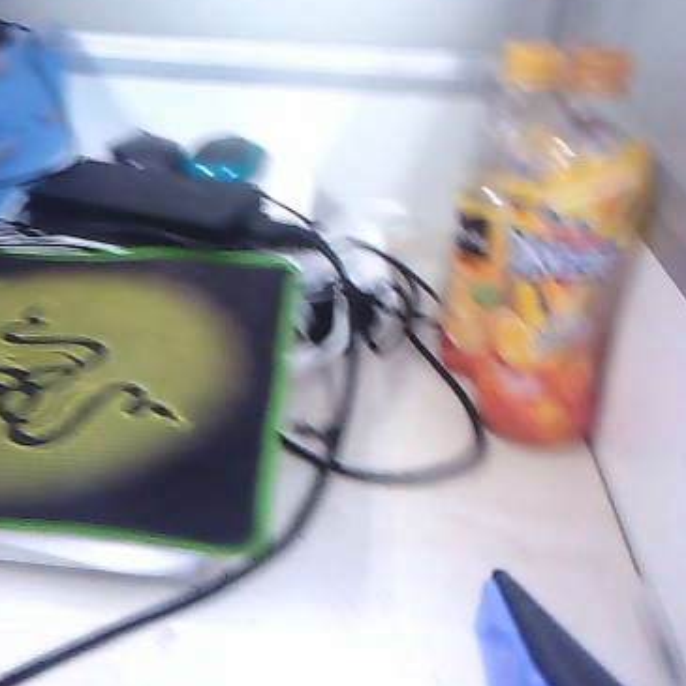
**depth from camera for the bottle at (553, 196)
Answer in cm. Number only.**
42.7

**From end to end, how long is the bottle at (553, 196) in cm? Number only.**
22.1

